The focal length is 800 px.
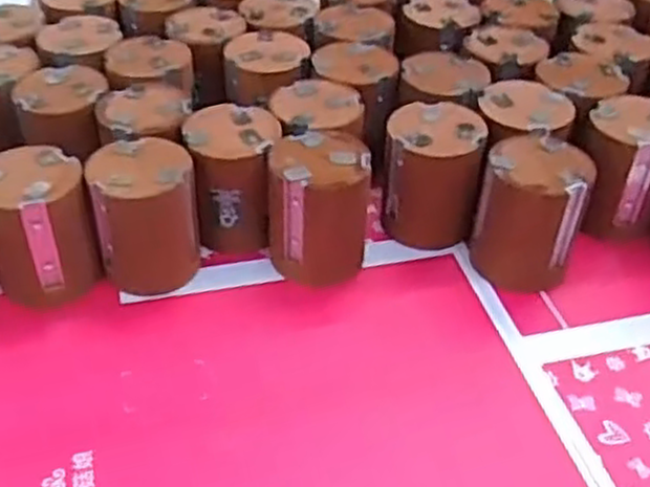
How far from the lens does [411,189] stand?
0.642m

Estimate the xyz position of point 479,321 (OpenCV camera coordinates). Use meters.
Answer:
(0.119, 0.060, 0.616)

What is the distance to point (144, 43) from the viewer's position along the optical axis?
0.722m

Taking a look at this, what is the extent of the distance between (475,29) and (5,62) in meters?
0.436

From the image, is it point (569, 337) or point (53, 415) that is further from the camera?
point (569, 337)

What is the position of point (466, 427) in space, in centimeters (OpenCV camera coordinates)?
(9.7, 12.8, 55.1)

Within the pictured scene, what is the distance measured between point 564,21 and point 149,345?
1.687ft

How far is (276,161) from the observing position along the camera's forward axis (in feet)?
1.987

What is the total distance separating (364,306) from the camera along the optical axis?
2.065ft

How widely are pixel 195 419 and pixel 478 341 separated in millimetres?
219

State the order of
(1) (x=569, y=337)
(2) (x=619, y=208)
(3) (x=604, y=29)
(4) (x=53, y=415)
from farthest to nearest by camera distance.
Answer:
(3) (x=604, y=29), (2) (x=619, y=208), (1) (x=569, y=337), (4) (x=53, y=415)

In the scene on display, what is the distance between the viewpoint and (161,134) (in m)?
0.624

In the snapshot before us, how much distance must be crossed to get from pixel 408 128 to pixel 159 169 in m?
0.199

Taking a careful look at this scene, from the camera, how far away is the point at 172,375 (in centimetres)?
56.6

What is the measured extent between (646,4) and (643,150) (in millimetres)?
256

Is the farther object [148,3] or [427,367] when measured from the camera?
[148,3]

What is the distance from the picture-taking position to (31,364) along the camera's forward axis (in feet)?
1.874

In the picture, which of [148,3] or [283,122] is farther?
[148,3]

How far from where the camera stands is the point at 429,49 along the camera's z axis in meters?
0.768

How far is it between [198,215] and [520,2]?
0.408 meters

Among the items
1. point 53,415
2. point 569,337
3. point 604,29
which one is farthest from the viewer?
point 604,29

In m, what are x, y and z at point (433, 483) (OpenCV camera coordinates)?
(0.071, 0.157, 0.519)

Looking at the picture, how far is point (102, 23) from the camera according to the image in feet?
2.451
